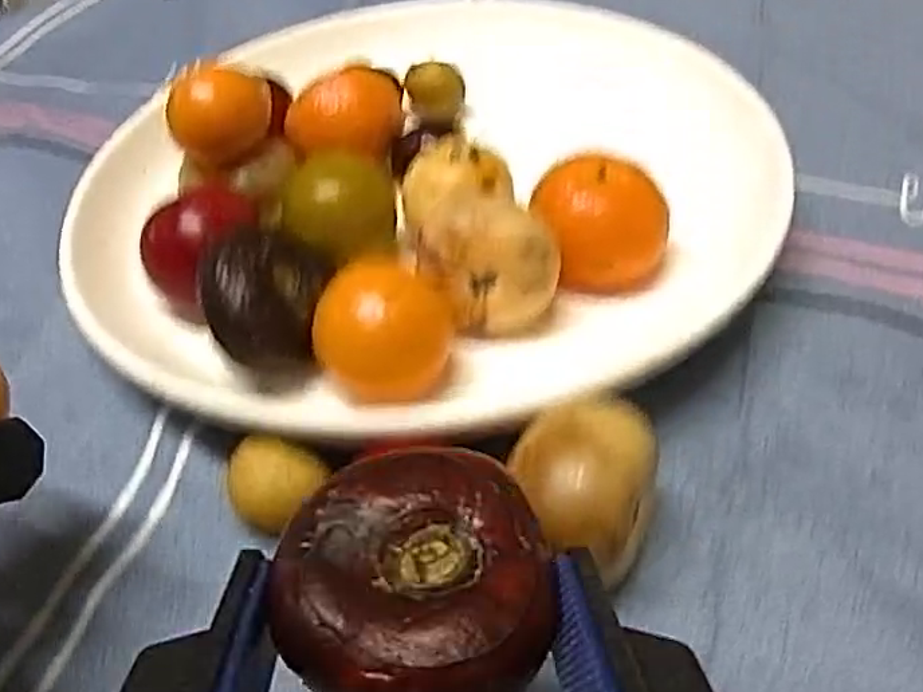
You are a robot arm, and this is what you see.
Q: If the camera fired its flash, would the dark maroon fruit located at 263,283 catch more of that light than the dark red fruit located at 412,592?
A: No.
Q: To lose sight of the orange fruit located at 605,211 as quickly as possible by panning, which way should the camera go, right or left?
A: Left.
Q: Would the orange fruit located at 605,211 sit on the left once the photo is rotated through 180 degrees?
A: Yes.
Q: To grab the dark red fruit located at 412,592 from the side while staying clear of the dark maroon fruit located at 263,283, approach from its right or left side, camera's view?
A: Right.
